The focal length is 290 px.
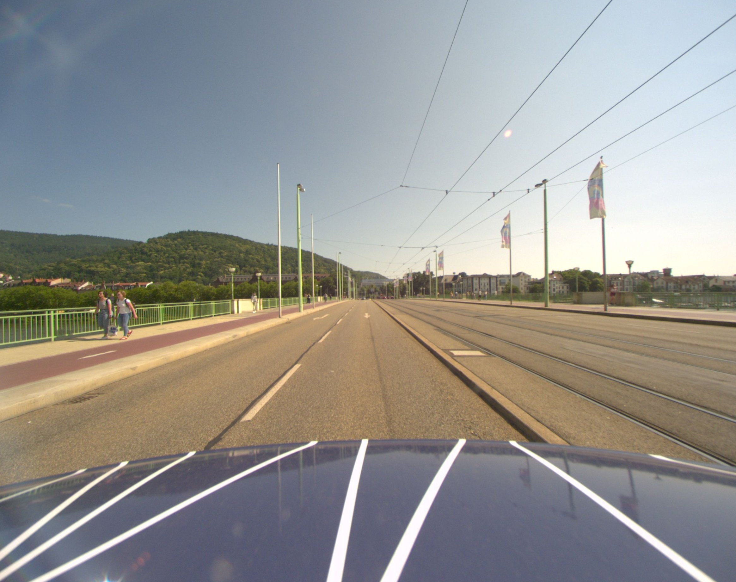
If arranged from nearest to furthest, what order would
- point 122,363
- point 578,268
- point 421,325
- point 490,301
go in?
point 122,363 → point 421,325 → point 578,268 → point 490,301

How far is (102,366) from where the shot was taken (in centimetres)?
646

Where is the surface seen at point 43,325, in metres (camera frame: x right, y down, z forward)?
(-10.25, 1.07, 8.94)

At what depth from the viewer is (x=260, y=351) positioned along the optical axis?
29.0 ft

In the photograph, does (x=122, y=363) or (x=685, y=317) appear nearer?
(x=122, y=363)

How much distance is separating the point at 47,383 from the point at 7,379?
1160 mm

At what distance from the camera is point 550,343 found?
27.6ft

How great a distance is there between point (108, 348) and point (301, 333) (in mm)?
6401

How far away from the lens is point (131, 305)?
31.9 ft

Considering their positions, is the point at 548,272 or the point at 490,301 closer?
the point at 548,272

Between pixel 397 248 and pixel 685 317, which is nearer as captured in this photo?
pixel 685 317

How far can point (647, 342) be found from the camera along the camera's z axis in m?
8.18

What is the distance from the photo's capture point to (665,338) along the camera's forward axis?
9476 mm

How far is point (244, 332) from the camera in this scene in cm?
1234

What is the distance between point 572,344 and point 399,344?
4.93m

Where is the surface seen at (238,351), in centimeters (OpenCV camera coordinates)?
(-415, 193, 911)

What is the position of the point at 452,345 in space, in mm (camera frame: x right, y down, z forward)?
(2452, 1608, 8440)

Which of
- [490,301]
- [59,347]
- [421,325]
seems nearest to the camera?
[59,347]

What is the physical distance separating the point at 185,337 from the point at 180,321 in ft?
18.3

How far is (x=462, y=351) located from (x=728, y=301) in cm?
1936

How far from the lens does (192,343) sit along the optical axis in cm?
956

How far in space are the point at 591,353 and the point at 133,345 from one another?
43.3 ft

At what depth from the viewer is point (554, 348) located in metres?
7.62
